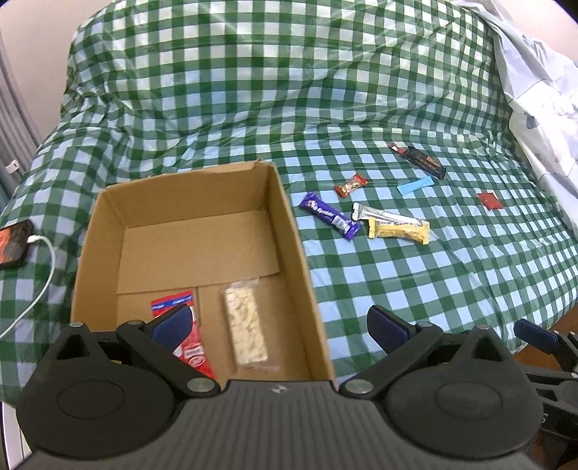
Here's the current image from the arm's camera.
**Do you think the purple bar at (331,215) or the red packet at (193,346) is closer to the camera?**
red packet

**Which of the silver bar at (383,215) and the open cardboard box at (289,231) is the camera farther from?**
silver bar

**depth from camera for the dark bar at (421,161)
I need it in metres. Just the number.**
0.580

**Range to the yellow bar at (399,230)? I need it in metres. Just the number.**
0.456

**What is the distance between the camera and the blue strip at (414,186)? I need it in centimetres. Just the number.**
54.9

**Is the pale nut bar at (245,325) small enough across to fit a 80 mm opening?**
yes

